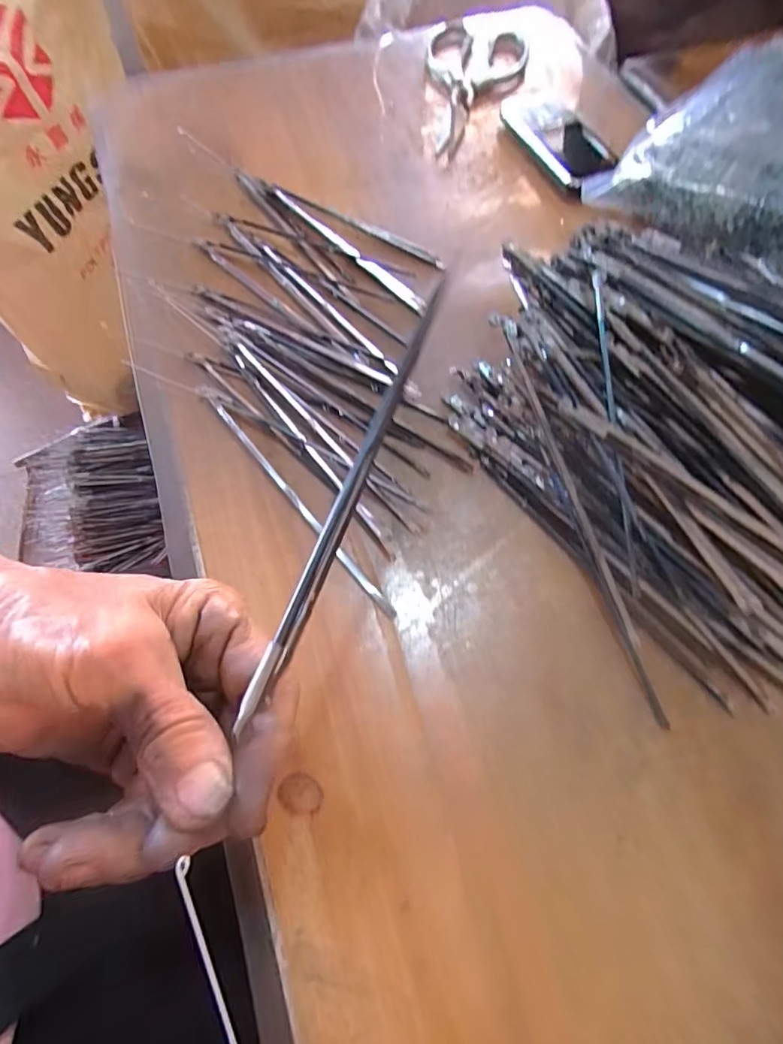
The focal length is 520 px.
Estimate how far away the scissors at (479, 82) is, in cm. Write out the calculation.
Edges: (449, 21), (449, 162)
True size parallel to the image plane ≈ 13.0 cm
Size in pixels = 162 - 21 = 141 px
Depth = focal length * true size / size in pixels = 520 * 13.0 / 141 = 47.9 cm
